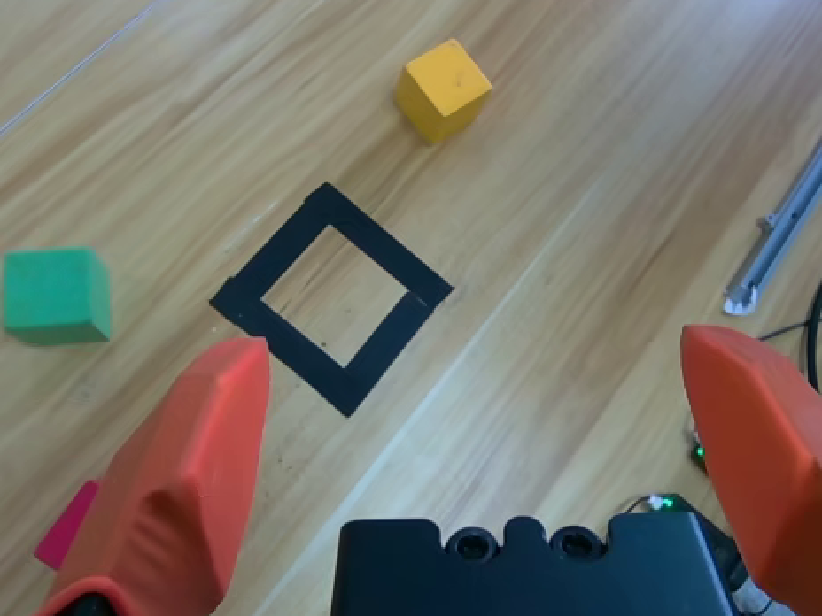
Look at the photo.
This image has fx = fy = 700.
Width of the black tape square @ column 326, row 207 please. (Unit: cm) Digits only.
10.1
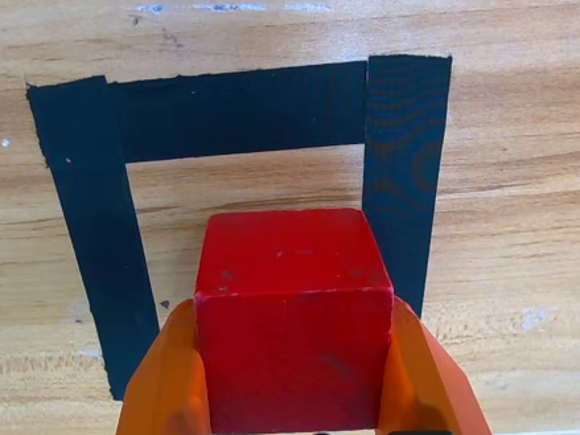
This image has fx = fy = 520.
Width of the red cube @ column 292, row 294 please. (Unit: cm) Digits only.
3.9
